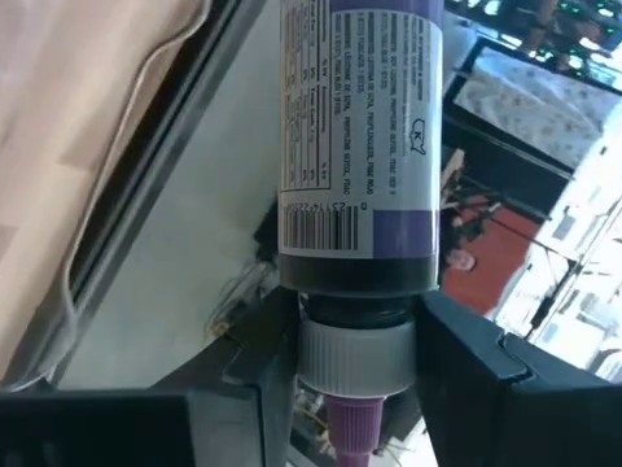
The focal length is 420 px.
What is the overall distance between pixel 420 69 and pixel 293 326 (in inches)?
2.30

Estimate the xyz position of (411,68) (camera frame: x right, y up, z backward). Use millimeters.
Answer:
(20, 33, -84)

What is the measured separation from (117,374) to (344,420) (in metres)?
2.387

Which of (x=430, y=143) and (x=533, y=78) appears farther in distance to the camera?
(x=533, y=78)

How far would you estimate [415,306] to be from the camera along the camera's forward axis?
0.307ft

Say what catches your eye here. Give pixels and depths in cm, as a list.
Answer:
- purple-labelled bottle [359, 130]: 8.2 cm

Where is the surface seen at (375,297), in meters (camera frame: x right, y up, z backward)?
(0.013, -0.013, -0.085)

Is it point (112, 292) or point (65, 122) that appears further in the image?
point (112, 292)

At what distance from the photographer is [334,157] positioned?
0.083m

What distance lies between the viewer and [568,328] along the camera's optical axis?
340.7 cm

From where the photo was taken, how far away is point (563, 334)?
3418 mm

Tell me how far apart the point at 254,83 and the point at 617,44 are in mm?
2906

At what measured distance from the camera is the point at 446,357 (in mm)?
80

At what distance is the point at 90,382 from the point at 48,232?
1.991m

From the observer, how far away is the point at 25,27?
24.5 cm

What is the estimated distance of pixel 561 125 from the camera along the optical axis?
9.961 feet

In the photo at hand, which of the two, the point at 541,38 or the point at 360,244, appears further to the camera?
the point at 541,38

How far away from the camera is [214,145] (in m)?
1.889
